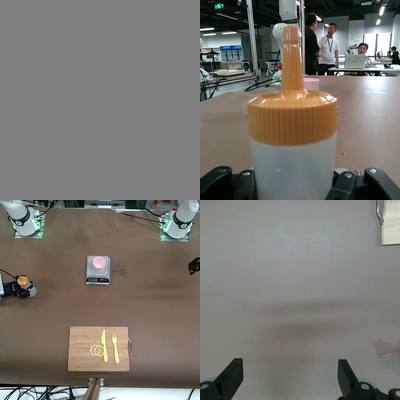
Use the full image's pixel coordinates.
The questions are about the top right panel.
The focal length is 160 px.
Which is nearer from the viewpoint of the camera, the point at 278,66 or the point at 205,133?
the point at 205,133

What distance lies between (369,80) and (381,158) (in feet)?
3.724

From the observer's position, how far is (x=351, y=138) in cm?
38.4

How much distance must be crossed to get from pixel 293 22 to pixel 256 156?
42.43 inches

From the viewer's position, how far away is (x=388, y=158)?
0.301 meters

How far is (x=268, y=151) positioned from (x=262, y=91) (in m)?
0.880

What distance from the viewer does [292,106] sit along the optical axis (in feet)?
0.243

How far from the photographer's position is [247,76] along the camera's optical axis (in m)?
1.886

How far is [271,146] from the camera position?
3.03 inches

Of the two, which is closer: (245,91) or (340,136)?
(340,136)

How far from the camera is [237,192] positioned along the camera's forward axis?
9.2 cm

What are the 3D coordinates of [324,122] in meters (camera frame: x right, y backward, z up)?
(0.012, -0.078, -0.011)

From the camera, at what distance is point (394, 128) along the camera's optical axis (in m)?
0.427

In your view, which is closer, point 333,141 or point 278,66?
point 333,141

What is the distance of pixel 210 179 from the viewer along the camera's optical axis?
0.110 metres

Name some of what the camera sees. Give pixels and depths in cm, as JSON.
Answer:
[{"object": "pink cup", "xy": [311, 84], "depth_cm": 49.3}]

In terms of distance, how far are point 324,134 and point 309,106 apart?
0.016 metres

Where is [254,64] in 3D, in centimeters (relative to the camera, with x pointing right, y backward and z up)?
(-54.9, -201.7, 43.1)
